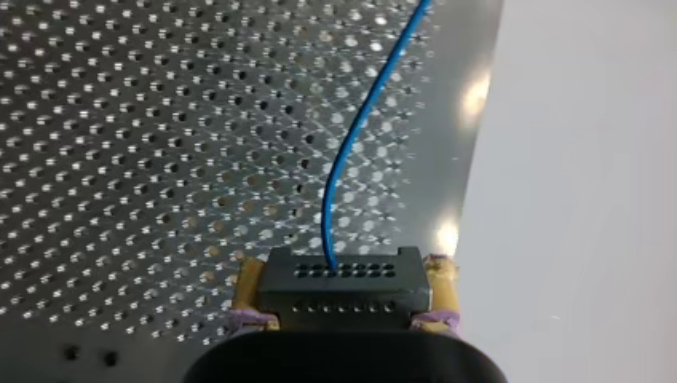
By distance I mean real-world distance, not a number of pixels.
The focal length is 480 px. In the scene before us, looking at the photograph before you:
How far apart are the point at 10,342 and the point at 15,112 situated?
178mm

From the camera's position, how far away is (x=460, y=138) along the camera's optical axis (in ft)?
1.256

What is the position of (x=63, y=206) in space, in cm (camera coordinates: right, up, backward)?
(-21.4, -0.1, -37.2)

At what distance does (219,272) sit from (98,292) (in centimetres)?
9.5

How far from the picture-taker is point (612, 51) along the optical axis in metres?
0.385

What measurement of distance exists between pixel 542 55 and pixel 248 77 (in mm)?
232

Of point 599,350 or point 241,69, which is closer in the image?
point 241,69

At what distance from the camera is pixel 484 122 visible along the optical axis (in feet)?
1.257

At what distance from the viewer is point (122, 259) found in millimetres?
376

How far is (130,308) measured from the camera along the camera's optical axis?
378mm

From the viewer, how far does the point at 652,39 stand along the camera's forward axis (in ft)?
1.265

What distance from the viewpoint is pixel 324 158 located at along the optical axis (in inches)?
14.91

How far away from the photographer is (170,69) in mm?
370

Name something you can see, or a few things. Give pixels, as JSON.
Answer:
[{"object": "black connector", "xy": [344, 283]}, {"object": "blue cable", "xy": [345, 149]}]

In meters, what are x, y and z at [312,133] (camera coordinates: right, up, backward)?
(-0.022, 0.056, -0.377)

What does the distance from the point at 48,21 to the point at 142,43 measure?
0.073 meters
